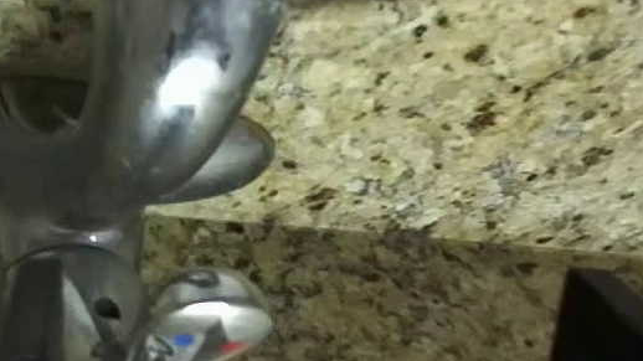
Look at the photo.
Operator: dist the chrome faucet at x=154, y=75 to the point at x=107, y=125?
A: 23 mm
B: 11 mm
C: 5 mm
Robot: A: 23 mm
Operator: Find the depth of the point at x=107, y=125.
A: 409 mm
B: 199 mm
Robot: B: 199 mm
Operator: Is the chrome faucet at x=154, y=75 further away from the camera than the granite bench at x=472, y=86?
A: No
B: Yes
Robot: A: No
